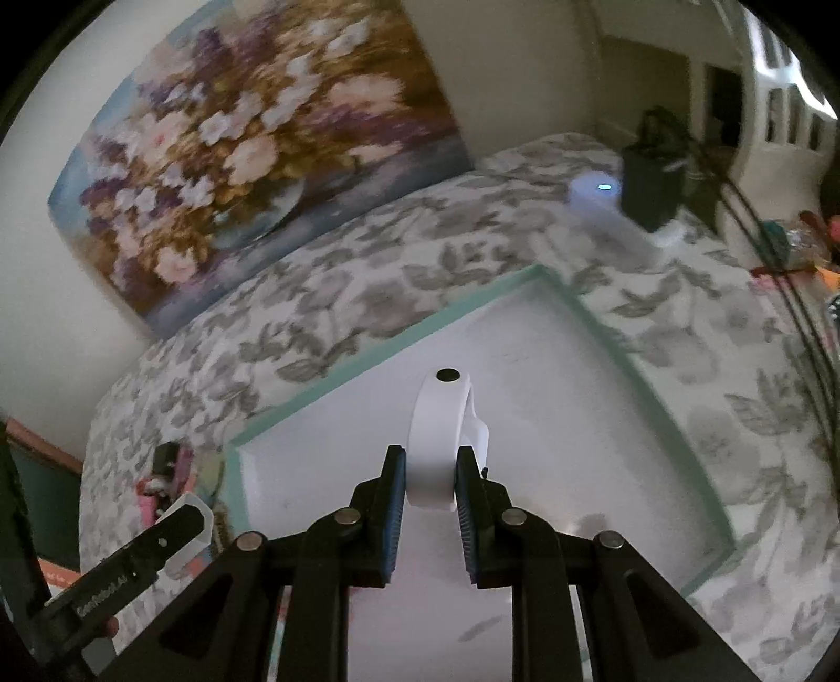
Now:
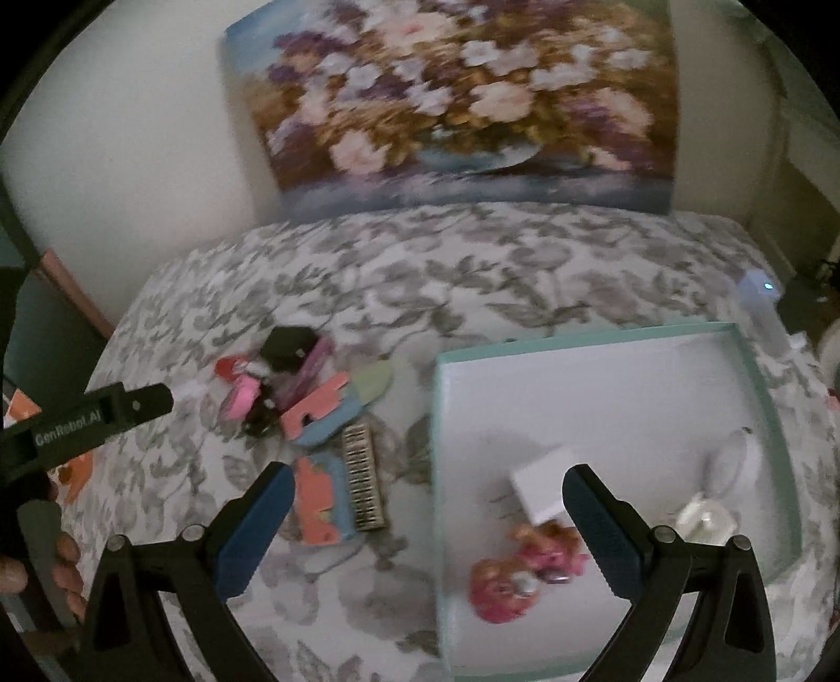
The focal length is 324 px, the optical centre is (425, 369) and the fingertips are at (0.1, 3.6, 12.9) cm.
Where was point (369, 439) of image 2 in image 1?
[216, 523]
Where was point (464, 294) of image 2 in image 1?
[263, 367]
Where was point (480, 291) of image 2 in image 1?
[273, 359]
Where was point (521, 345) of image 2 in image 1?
[286, 407]
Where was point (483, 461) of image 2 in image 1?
[283, 524]
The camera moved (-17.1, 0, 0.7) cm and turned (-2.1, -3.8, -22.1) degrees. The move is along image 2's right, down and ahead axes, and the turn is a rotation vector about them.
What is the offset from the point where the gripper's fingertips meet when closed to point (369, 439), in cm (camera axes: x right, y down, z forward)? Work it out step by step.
Match in image 1: (216, 523)
Lens distortion: too large to triangulate
Depth ≈ 23.1 cm
Right of the camera ≈ -4.1 cm
Down from the camera ≈ 5.1 cm
From the fingertips = (right, down, depth) - fingertips = (-4.1, 5.1, 23.1) - (0.1, 3.6, 12.9) = (-4.2, 1.5, 10.2) cm
Between the fingers? no
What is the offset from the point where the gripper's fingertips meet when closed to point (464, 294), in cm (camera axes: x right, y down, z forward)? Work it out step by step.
Match in image 1: (263, 367)
Lens distortion: too large to triangulate
Depth ≈ 30.4 cm
Right of the camera ≈ 3.8 cm
Down from the camera ≈ -7.2 cm
From the fingertips = (right, down, depth) - fingertips = (3.8, -7.2, 30.4) - (0.1, 3.6, 12.9) = (3.7, -10.8, 17.5) cm
Between the fingers? no
